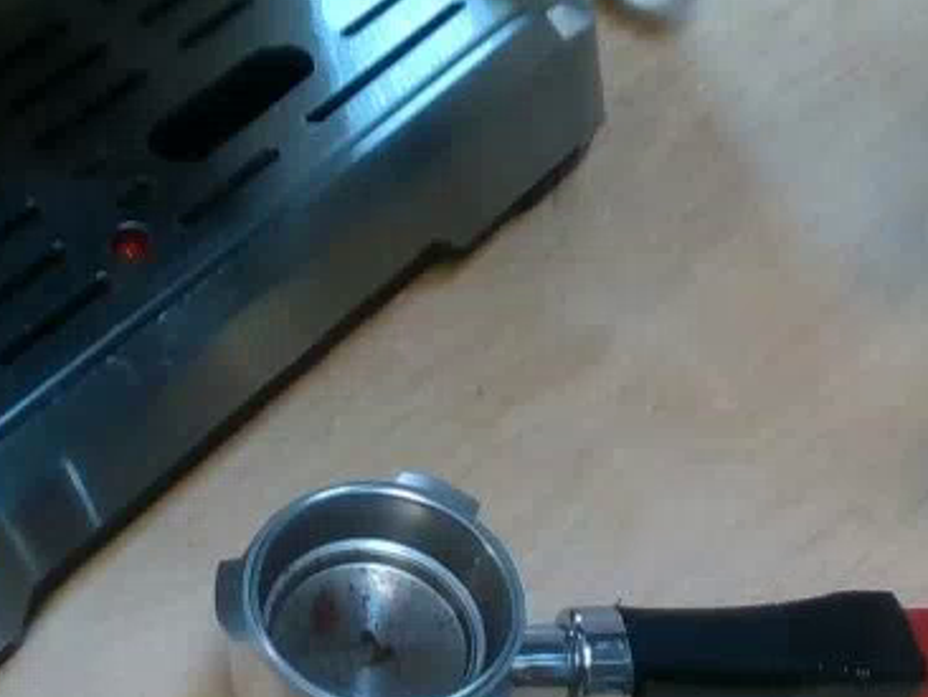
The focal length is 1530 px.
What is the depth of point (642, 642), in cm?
34.3
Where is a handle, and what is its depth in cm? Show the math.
Location: (832, 660)
Opposite edges: (635, 658), (921, 658)
Size in pixels = 921 - 635 = 286 px
Physical size ≈ 6.9 cm
Depth = focal length * physical size / size in pixels = 1530 * 6.9 / 286 = 36.9 cm
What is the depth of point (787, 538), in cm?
40.3
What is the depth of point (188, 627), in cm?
38.5
